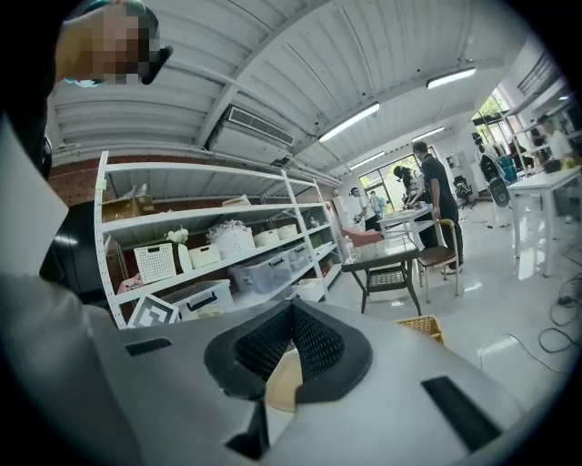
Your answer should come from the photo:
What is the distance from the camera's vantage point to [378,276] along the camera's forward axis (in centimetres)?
127.7

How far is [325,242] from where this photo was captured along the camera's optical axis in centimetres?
270.7

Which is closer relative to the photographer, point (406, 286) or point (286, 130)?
point (406, 286)

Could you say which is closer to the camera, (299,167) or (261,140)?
(261,140)

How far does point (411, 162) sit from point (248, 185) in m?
5.66

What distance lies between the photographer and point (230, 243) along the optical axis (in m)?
1.10

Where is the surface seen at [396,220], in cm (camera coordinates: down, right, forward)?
(-15.9, 143.3, 163.0)

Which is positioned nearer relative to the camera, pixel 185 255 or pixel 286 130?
pixel 185 255

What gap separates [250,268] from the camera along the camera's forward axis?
113.6cm

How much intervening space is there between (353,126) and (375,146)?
1.31 m

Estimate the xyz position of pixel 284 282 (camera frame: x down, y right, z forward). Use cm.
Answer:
(48.8, -8.4, 128.4)

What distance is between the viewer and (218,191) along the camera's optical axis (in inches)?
60.41

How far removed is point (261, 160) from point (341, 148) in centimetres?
239.4

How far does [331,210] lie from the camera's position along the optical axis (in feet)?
9.47

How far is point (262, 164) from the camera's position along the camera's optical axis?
2.35 metres

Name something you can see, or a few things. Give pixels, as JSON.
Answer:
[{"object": "basket", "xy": [419, 326]}, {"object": "tray", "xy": [283, 390]}]

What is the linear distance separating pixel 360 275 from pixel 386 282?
42.24 inches

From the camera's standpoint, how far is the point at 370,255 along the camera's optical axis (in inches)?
42.61
